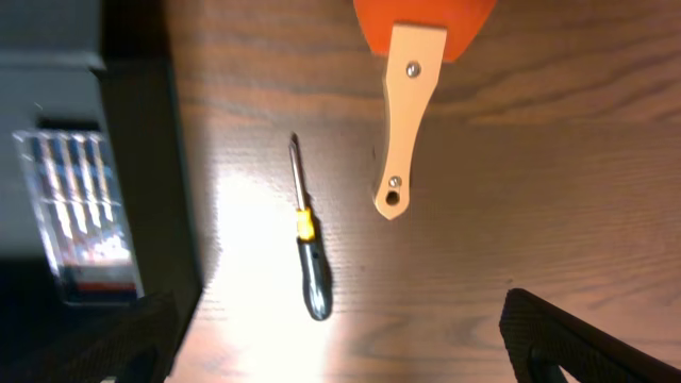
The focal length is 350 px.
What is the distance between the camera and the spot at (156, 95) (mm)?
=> 202
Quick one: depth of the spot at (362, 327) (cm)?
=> 31
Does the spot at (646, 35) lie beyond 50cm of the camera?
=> no
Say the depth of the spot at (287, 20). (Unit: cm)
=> 21
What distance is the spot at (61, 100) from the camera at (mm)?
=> 215
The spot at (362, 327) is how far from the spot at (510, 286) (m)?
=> 0.14
